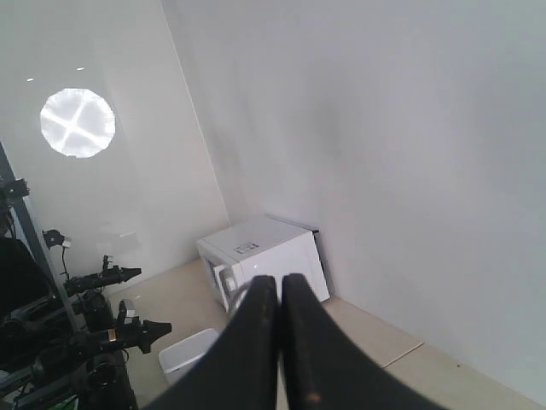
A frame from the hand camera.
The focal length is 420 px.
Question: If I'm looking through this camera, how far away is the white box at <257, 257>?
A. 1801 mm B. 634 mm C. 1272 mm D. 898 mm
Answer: C.

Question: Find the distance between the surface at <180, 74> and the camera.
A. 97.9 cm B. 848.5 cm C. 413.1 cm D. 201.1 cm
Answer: D.

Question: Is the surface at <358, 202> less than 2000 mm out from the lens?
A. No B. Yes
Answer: B.

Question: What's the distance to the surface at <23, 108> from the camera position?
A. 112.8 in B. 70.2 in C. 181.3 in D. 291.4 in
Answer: B.

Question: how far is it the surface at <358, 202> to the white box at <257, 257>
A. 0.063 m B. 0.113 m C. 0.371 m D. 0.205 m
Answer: C.

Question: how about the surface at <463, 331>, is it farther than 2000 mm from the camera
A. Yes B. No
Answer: B.

